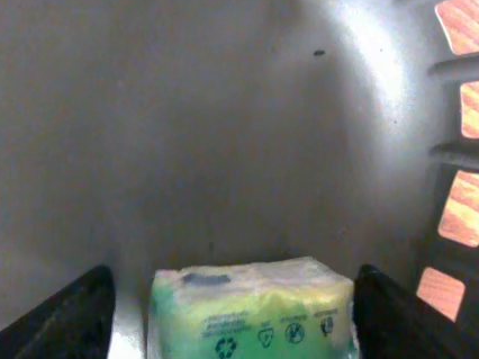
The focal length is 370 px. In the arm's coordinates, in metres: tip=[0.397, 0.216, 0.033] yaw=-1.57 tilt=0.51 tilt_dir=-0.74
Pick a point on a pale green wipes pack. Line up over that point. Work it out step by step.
Pale green wipes pack: pixel (258, 310)
Where the gripper would land: (226, 286)
Gap right in the image ≈ 0.000 m
Gap up in the image ≈ 0.004 m
Image right, in the arm's axes = (cos(yaw), sin(yaw)) = (cos(-1.57), sin(-1.57)) = (0.001, -1.000)
Image up, in the arm's axes = (-sin(yaw), cos(yaw)) = (1.000, 0.001)
Move = gap right × image right + gap up × image up = 0.000 × (0.001, -1.000) + 0.004 × (1.000, 0.001) = (0.004, 0.000) m
New position = tip + move = (0.397, 0.216) + (0.004, 0.000) = (0.401, 0.216) m
Distance to move = √(0.004² + 0.000²) = 0.004 m
Lined up before moving (within 0.02 m)? 0.004 < 0.02, so yes
